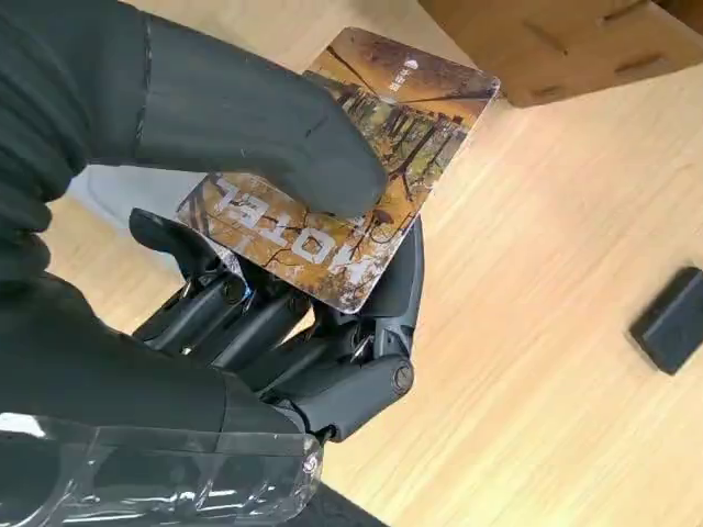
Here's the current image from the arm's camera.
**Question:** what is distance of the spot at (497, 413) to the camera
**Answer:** ~0.338 m

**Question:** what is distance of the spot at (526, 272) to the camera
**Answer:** ~0.323 m

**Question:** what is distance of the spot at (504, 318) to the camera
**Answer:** ~0.326 m

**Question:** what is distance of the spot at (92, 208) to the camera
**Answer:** ~0.251 m

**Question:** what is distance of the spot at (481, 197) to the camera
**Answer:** ~0.306 m

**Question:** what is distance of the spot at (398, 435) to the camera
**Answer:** ~0.321 m

